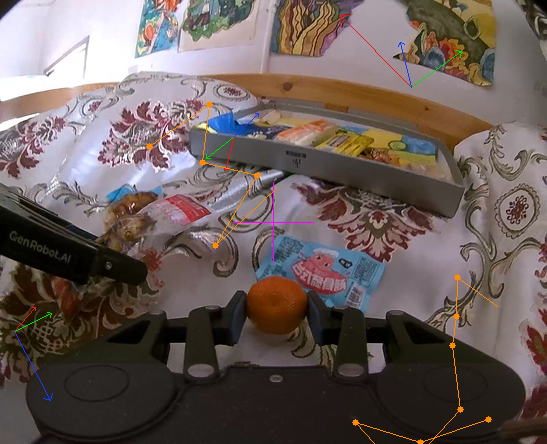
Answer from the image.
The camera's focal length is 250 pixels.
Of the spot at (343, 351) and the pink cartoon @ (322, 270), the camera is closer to the spot at (343, 351).
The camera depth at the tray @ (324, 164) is 25.6 cm.
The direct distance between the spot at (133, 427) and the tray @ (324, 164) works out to 26.1 cm.
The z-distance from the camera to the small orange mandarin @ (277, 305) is 12.2 cm.
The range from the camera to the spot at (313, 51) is 46.5 cm.
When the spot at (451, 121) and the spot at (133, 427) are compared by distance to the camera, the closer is the spot at (133, 427).
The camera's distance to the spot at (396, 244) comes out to 19.2 cm.
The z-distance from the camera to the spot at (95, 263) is 10.3 cm.
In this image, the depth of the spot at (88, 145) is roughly 27.2 cm.
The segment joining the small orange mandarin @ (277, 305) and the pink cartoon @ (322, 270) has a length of 7.4 cm.
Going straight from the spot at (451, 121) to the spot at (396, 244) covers 35.8 cm.
